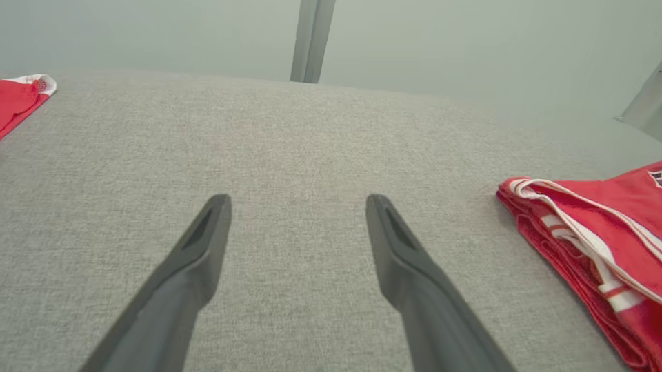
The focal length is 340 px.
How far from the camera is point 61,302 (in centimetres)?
14.7

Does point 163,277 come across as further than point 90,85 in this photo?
No

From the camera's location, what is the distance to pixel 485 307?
0.21 meters

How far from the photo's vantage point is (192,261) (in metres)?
0.07

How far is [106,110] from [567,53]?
1.04 m

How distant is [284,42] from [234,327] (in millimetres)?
657

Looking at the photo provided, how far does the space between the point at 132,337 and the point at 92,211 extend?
173 millimetres

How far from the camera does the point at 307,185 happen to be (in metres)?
0.25

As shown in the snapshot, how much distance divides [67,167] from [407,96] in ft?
1.30

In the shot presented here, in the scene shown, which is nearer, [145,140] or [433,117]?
[145,140]

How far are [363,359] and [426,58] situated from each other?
0.78 metres

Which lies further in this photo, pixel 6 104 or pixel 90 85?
pixel 90 85

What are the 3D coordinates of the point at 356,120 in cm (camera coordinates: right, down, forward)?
(2.6, -6.9, 35.5)

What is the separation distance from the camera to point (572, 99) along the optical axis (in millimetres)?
1000

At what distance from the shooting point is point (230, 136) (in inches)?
11.10

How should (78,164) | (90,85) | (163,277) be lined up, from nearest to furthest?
(163,277) → (78,164) → (90,85)

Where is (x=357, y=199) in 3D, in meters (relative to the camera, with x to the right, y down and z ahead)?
(0.019, 0.010, 0.251)

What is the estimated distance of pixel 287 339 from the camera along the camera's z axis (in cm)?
16.5

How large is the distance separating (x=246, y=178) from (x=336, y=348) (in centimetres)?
13.2

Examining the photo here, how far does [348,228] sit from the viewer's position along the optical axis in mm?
227

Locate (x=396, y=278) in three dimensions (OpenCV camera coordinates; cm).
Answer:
(1.5, 2.2, 8.2)

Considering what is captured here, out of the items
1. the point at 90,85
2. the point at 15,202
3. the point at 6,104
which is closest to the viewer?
the point at 15,202

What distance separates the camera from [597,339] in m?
0.21
